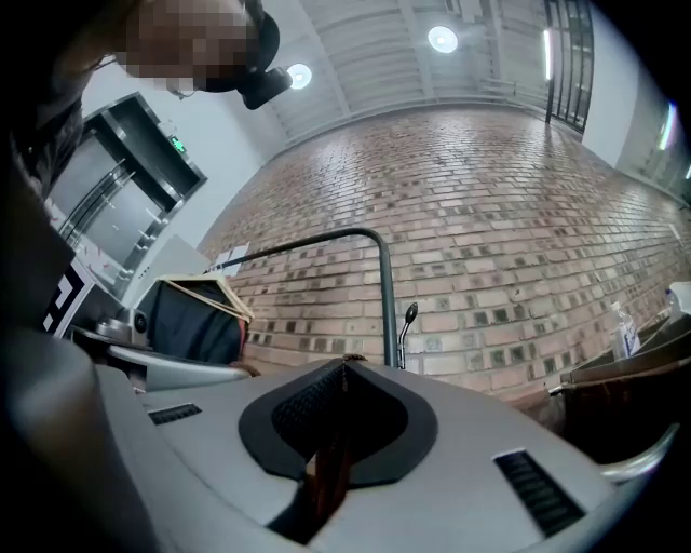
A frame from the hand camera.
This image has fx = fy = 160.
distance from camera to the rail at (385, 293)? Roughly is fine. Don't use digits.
Three hundred twenty-two millimetres.
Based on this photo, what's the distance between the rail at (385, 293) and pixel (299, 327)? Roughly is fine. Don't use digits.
Four hundred twenty-three millimetres.
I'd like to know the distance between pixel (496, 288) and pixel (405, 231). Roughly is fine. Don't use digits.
Four hundred fifteen millimetres.
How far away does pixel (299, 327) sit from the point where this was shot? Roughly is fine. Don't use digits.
Six hundred seven millimetres.
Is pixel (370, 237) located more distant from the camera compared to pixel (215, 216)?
No.
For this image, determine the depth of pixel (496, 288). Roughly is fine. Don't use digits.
Four hundred twenty-five millimetres.
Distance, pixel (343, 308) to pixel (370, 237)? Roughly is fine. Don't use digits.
Two hundred eighty-two millimetres.
